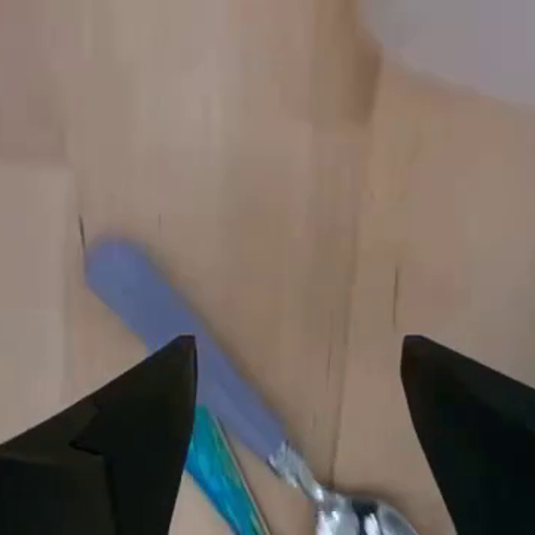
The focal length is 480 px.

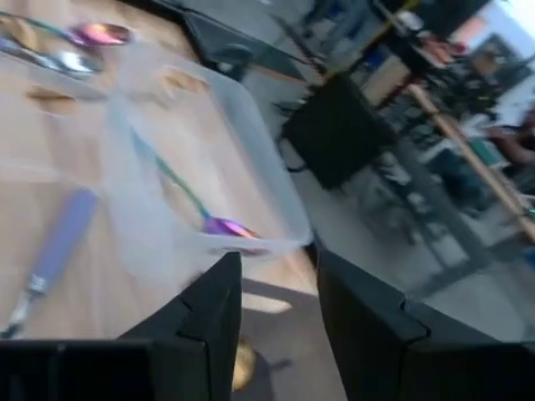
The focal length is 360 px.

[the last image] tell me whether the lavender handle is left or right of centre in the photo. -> Left
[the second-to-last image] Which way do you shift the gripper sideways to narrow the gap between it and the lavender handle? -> Left
